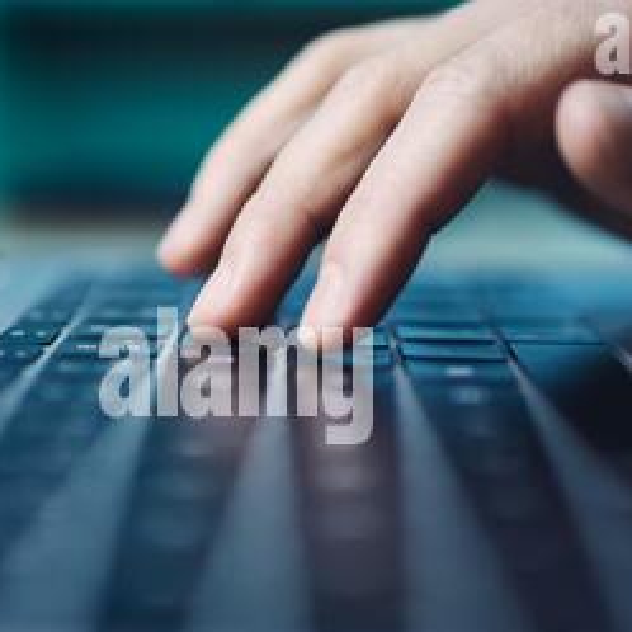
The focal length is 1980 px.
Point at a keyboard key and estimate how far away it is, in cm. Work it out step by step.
Location: (549, 333)
Edge pixels: (498, 328), (600, 338)
Size in the image = sqrt((600 - 498)**2 + (338 - 328)**2) = 102 px
True size ~ 1.6 cm
Distance = focal length * true size / size in the image = 1980 * 1.6 / 102 = 31.1 cm
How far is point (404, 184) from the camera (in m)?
0.287
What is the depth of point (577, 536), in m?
0.223
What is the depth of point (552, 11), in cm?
30.2
